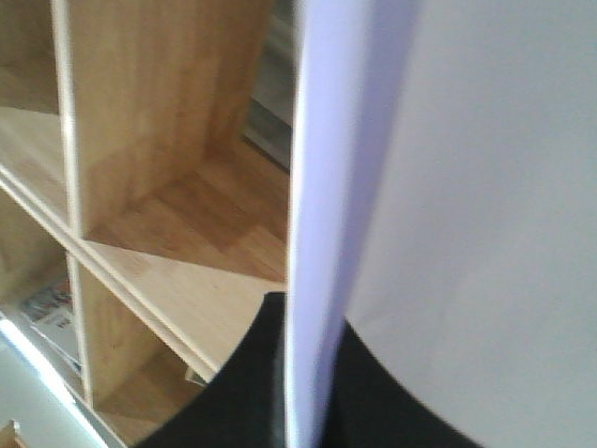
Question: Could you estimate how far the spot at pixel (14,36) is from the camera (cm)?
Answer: 76

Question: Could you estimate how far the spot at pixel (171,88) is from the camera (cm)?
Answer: 59

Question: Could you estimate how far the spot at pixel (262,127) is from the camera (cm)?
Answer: 88

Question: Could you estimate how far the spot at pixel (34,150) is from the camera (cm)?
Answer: 70

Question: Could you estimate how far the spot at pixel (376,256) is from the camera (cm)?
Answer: 34

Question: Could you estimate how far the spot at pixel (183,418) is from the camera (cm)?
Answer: 7

